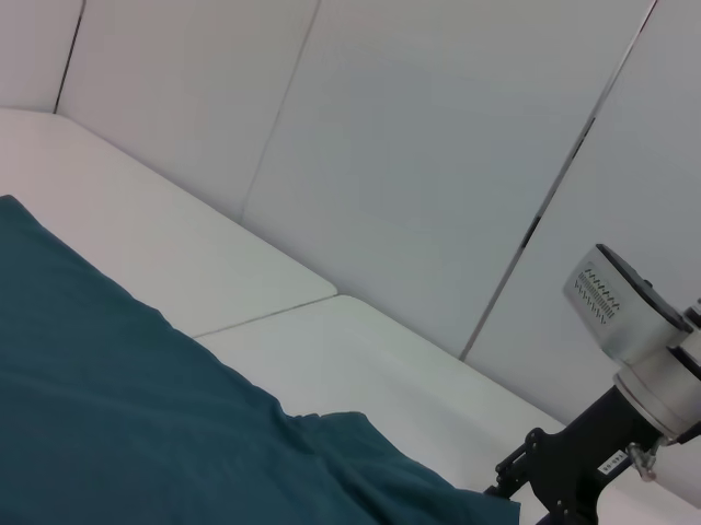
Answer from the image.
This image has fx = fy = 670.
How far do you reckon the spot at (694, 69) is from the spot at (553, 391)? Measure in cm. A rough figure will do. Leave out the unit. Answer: 38
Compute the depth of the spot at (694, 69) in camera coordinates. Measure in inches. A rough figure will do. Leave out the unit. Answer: 27
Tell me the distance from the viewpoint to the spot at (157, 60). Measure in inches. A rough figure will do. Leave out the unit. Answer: 40
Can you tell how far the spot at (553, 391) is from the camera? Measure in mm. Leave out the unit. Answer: 800
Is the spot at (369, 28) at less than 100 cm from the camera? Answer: Yes
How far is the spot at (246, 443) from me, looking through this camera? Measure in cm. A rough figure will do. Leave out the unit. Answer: 51
